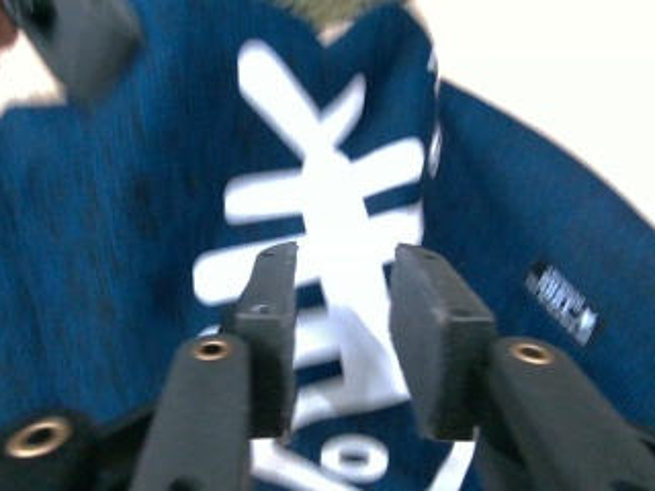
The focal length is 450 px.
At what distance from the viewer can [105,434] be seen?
0.064 m

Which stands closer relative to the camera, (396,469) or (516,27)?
(396,469)

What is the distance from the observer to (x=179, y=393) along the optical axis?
6.1 cm

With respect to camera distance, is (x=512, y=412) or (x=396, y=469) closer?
(x=512, y=412)

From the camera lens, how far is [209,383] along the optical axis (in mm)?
64

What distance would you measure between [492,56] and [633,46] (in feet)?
0.314

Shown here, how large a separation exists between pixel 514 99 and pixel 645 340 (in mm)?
177

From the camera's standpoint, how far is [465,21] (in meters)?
0.345

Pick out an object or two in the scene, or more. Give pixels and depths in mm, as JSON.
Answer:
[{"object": "small label", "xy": [563, 297], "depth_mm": 204}]

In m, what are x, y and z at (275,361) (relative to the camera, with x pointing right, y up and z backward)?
(-0.009, -0.021, -0.079)

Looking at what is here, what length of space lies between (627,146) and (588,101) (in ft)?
0.134

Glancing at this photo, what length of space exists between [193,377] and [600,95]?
0.328 meters

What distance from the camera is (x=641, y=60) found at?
313 millimetres

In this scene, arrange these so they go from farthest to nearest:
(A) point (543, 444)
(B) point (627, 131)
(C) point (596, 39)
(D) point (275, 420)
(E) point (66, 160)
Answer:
1. (C) point (596, 39)
2. (B) point (627, 131)
3. (E) point (66, 160)
4. (D) point (275, 420)
5. (A) point (543, 444)

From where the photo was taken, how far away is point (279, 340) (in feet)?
0.256

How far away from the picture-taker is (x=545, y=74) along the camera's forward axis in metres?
0.311

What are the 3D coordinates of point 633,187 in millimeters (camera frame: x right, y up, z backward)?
(173, 33, -262)

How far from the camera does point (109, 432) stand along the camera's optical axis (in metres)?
0.064
